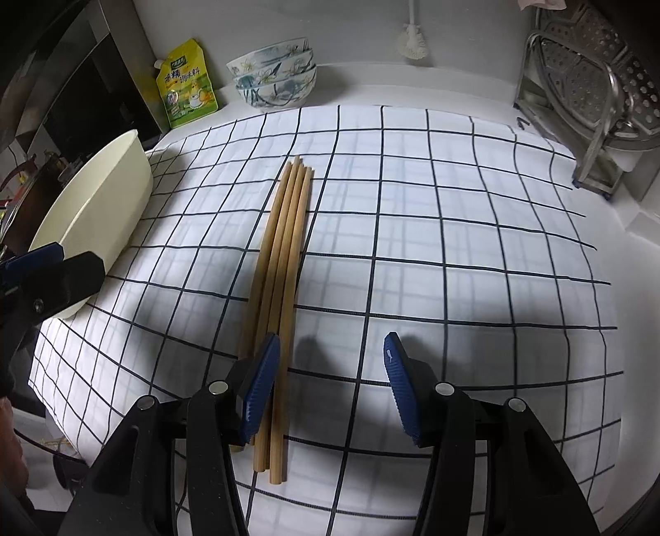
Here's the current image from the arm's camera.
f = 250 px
[request] Of point (403, 406) and point (403, 343), is the latter farther from the camera?
[reply] yep
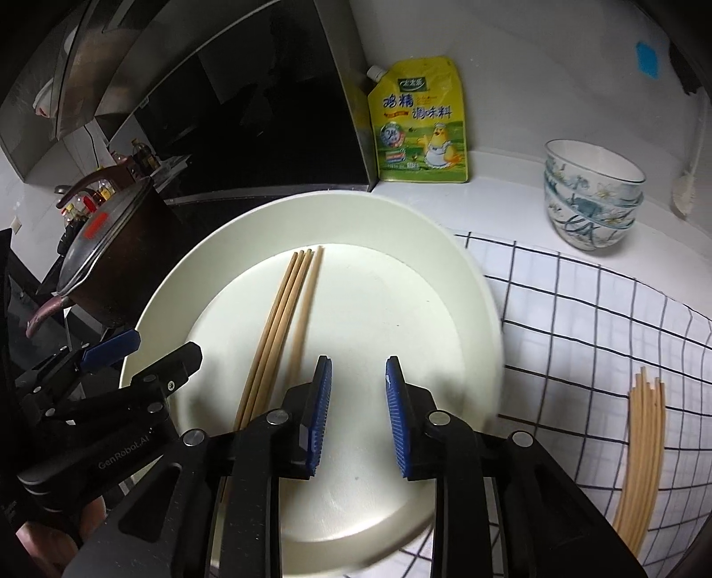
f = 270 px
[request] Of point (479, 145) and point (533, 375), is the latter farther from the camera?
[reply] nope
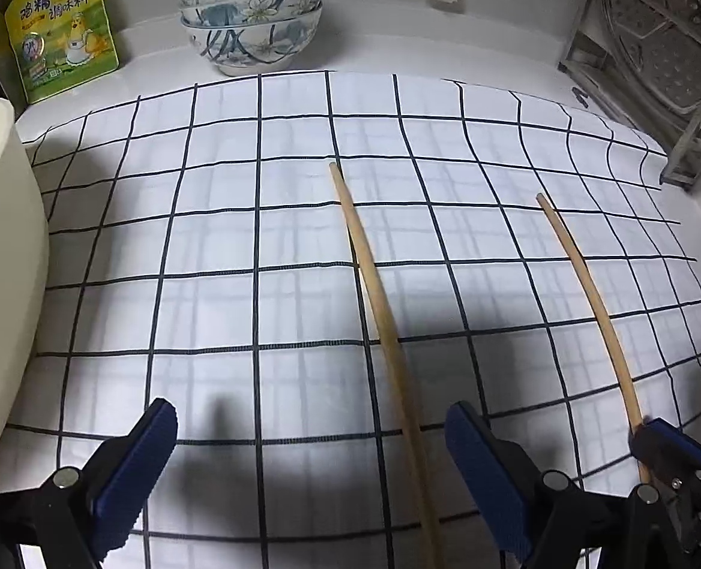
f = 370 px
[request] Of point (385, 560) and point (366, 361), is the latter farther from the camera?
[reply] yep
